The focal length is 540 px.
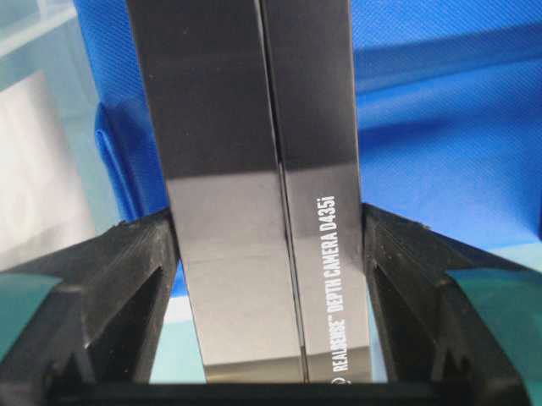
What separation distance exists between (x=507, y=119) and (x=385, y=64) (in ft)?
0.200

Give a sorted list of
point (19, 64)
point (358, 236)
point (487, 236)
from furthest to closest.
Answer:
1. point (487, 236)
2. point (19, 64)
3. point (358, 236)

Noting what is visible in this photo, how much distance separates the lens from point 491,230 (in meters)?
0.254

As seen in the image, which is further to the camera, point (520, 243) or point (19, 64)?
point (520, 243)

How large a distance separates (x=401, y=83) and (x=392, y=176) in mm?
42

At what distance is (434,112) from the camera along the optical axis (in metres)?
0.228

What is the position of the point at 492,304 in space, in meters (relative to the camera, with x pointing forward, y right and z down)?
(0.092, 0.039, 0.018)

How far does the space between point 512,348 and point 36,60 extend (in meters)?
0.183

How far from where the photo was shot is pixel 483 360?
3.52 inches

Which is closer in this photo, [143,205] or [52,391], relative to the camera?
[52,391]

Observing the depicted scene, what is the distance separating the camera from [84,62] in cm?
19.9

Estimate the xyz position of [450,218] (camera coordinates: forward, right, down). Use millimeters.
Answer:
(250, 87, 9)

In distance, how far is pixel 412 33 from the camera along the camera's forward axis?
0.213 metres

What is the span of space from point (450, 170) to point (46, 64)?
0.173 metres

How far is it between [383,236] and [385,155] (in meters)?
0.102

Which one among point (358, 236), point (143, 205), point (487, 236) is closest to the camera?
point (358, 236)

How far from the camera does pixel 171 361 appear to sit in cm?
28.0

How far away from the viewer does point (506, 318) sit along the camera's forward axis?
0.294 ft

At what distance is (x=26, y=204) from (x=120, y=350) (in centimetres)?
4.3

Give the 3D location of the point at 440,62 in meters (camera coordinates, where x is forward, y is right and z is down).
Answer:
(0.219, 0.072, -0.056)

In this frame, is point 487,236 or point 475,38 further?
point 487,236

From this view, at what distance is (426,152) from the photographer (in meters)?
0.235

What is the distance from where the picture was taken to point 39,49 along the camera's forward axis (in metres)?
0.198
